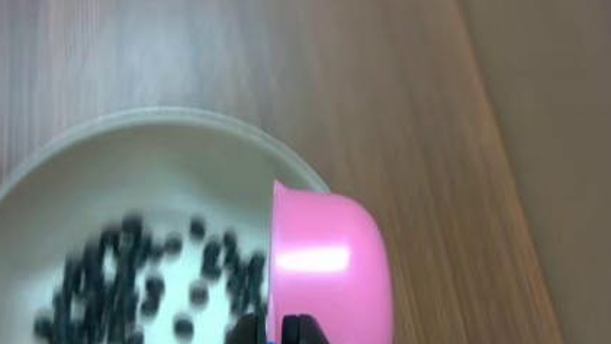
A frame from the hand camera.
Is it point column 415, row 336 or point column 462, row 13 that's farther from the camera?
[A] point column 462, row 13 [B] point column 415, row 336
[A]
